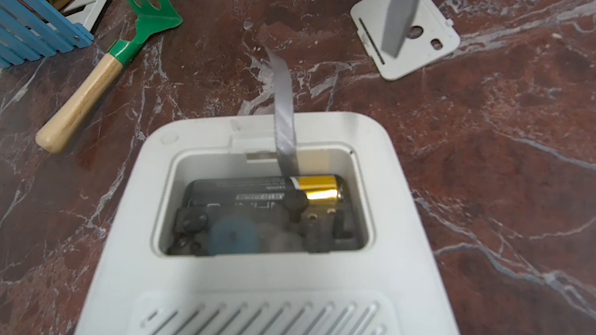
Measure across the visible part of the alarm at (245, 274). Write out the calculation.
Real span ~ 8.1 cm
Endpoints: (94, 274), (439, 274)
Span in the image = 439 - 94 = 345 px
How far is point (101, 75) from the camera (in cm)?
27.5
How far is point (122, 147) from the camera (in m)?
0.246
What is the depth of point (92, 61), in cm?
33.5
